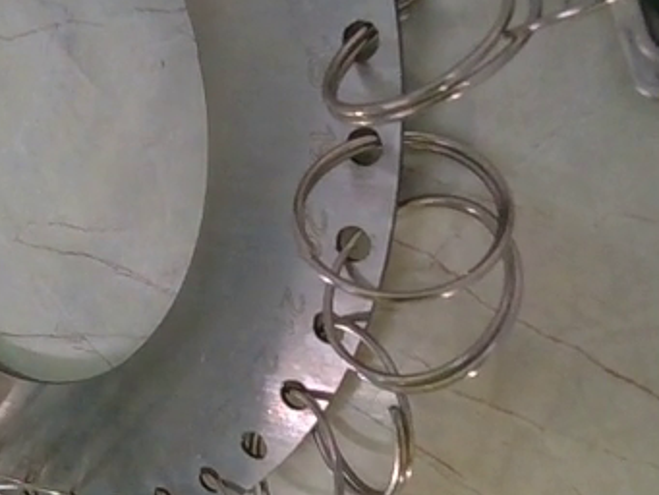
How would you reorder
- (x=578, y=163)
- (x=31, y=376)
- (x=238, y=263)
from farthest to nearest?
(x=31, y=376) > (x=238, y=263) > (x=578, y=163)

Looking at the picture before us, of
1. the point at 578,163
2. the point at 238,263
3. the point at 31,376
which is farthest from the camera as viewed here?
the point at 31,376

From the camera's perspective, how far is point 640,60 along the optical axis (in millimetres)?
78

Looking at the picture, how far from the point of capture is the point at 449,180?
8.9 centimetres

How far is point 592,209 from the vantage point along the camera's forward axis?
0.082 metres

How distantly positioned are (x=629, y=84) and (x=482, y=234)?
0.071ft

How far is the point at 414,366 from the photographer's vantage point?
9.6 cm

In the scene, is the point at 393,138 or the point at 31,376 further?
the point at 31,376

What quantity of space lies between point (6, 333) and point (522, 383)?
0.094 m

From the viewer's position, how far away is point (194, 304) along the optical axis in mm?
112

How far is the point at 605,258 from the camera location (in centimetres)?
8.3

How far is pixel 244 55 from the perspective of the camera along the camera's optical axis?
0.099 m

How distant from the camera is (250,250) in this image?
0.345 ft

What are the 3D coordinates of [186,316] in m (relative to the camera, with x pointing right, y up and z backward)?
(-0.021, -0.010, -0.113)

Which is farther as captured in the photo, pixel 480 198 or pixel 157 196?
pixel 157 196

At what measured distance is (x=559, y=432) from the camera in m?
0.089

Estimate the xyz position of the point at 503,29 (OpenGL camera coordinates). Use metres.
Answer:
(0.018, 0.023, -0.083)

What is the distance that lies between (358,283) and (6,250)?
0.224ft

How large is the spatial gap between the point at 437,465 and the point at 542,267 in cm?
3.0

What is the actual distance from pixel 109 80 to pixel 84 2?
11 millimetres

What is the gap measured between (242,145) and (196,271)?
2.0 centimetres

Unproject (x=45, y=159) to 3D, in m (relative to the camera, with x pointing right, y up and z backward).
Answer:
(-0.045, 0.014, -0.121)
